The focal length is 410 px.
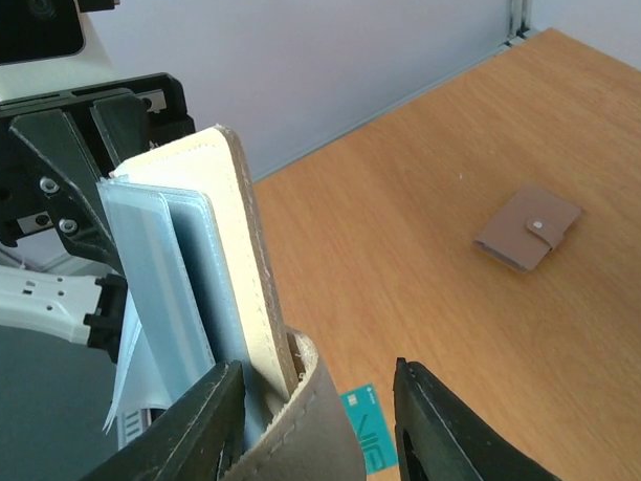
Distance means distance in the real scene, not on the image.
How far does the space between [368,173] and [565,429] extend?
0.414 meters

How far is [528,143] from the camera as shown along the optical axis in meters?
0.583

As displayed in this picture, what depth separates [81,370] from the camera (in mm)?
595

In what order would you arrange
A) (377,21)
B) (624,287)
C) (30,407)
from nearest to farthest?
(624,287) < (30,407) < (377,21)

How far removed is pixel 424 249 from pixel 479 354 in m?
0.149

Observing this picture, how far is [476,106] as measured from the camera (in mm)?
656

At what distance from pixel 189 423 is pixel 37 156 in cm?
13.5

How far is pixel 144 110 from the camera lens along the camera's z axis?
17.5cm

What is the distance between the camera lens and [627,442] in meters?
0.363

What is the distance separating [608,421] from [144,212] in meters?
0.446

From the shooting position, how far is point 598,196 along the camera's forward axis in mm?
503

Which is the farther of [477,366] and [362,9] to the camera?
[362,9]

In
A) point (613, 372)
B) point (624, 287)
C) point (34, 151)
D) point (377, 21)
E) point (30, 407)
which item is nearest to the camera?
point (34, 151)

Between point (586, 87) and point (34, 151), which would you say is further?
point (586, 87)

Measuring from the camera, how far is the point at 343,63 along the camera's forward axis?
0.693 meters

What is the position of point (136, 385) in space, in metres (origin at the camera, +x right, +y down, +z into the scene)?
(-0.067, 0.052, 0.148)

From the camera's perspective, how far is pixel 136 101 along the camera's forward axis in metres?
0.176

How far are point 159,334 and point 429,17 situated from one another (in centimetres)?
73.7

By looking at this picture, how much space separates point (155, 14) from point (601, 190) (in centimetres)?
62.0

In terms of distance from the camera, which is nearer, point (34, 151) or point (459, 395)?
point (34, 151)

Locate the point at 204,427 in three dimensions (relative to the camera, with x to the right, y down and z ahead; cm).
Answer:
(-2.0, 3.2, 7.0)

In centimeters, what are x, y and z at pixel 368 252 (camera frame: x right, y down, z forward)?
(6.5, 1.6, 56.2)

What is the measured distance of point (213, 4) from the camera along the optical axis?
56.2 centimetres
